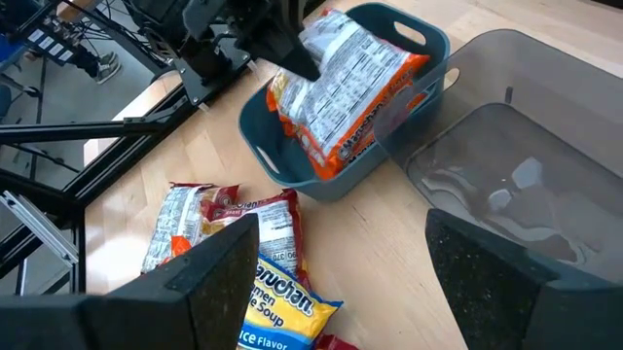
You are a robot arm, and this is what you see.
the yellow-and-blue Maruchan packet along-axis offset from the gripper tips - 10.8 centimeters
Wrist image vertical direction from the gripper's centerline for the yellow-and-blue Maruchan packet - down
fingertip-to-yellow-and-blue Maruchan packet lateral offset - 3.0 centimeters left
